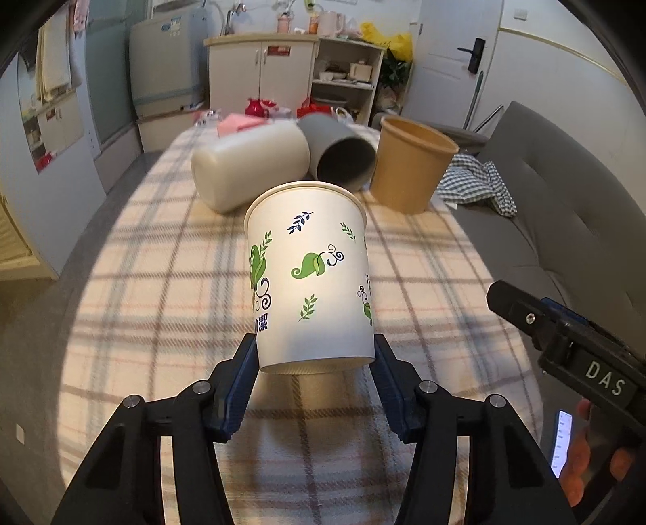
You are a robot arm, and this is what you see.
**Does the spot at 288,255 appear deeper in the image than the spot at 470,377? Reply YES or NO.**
NO

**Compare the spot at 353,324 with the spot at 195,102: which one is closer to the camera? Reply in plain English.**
When the spot at 353,324 and the spot at 195,102 are compared by distance to the camera, the closer is the spot at 353,324.

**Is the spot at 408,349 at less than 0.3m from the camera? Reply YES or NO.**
YES

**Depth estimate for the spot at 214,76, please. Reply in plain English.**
As far as I can tell, the spot at 214,76 is 1.166m from the camera.

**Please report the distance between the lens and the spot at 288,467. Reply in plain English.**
The scene depth at the spot at 288,467 is 0.105m.

